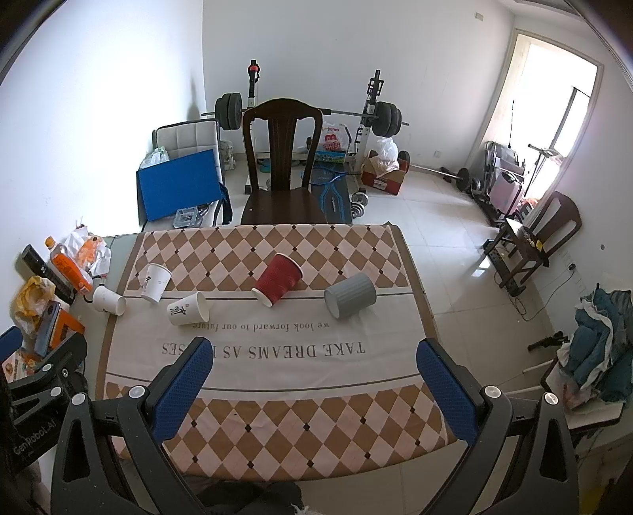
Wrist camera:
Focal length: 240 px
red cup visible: YES
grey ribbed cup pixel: (349, 295)
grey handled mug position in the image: not in frame
